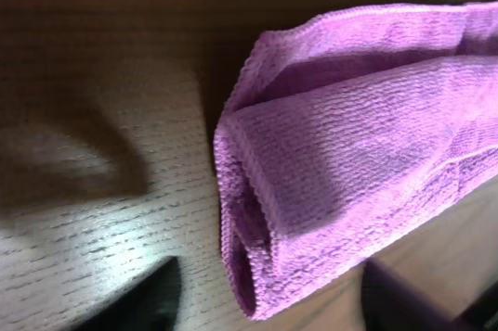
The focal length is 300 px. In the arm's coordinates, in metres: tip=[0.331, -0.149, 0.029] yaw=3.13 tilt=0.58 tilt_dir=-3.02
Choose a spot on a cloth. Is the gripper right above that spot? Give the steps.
Cloth: at (388, 95)
Going straight down, the gripper lands at: (254, 259)
Error right in the picture ~ 0.063 m
Error up in the picture ~ 0.048 m
Picture right, in the arm's axes = (cos(yaw), sin(yaw)) = (cos(3.13), sin(3.13)) = (-1.000, 0.012)
Picture up, in the arm's axes = (-sin(yaw), cos(yaw)) = (-0.012, -1.000)
Move = error right * picture right + error up * picture up = 0.063 * (-1.000, 0.012) + 0.048 * (-0.012, -1.000) = (-0.064, -0.047) m
Goal = tip + move = (0.331, -0.149) + (-0.064, -0.047) = (0.267, -0.196) m
Length of the move = sqrt((-0.064)**2 + (-0.047)**2) = 0.079 m
Lined up (within 0.02 m)? 0.079 >= 0.02, so no
